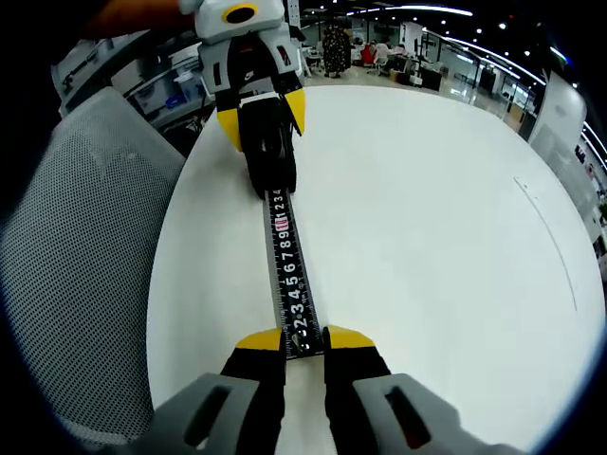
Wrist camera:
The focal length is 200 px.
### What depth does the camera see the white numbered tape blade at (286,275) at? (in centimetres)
Maybe 13.7 cm.

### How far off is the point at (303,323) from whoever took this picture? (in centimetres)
I'd estimate 11.6 cm.

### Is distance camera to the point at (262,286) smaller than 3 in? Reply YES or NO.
NO

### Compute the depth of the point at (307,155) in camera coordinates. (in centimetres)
About 23.7 cm.

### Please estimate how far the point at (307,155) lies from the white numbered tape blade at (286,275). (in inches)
My estimate is 6.4 in.

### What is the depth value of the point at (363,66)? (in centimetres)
It's 333.6 cm away.

